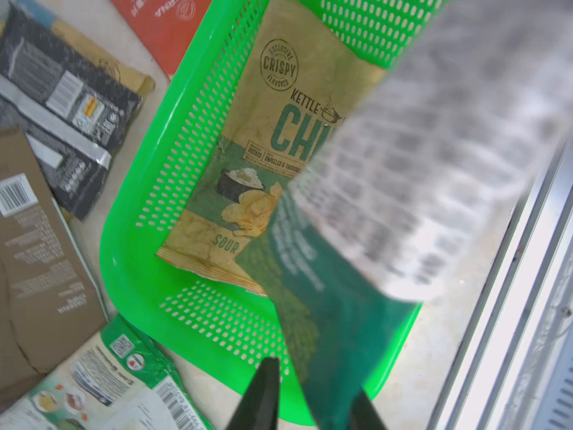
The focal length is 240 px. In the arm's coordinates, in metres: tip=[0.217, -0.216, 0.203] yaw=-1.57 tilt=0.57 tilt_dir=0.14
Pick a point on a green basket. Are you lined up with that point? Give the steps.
Green basket: pixel (218, 324)
Where the gripper would land: (296, 359)
Gap right in the image ≈ -0.084 m
Gap up in the image ≈ -0.024 m (measured parallel to the ground, though from here the point appears above the landing spot)
Image right, in the arm's axes = (cos(yaw), sin(yaw)) = (cos(-1.57), sin(-1.57)) = (0.001, -1.000)
Image up, in the arm's axes = (-sin(yaw), cos(yaw)) = (1.000, 0.001)
Move = gap right * image right + gap up * image up = -0.084 * (0.001, -1.000) + (-0.024) * (1.000, 0.001) = (-0.024, 0.084) m
Goal = tip + move = (0.217, -0.216) + (-0.024, 0.084) = (0.193, -0.132) m
Length of the move = sqrt((-0.024)^2 + 0.084^2) = 0.087 m
Lined up (within 0.02 m)? 0.087 >= 0.02, so no
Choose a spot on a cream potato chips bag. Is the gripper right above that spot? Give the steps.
Cream potato chips bag: pixel (304, 82)
Where the gripper would land: (296, 359)
Gap right in the image ≈ -0.003 m
Gap up in the image ≈ 0.218 m
Image right, in the arm's axes = (cos(yaw), sin(yaw)) = (cos(-1.57), sin(-1.57)) = (0.001, -1.000)
Image up, in the arm's axes = (-sin(yaw), cos(yaw)) = (1.000, 0.001)
Move = gap right * image right + gap up * image up = -0.003 * (0.001, -1.000) + 0.218 * (1.000, 0.001) = (0.218, 0.003) m
Goal = tip + move = (0.217, -0.216) + (0.218, 0.003) = (0.435, -0.213) m
Length of the move = sqrt(0.218^2 + 0.003^2) = 0.218 m
Lined up (within 0.02 m)? 0.218 >= 0.02, so no
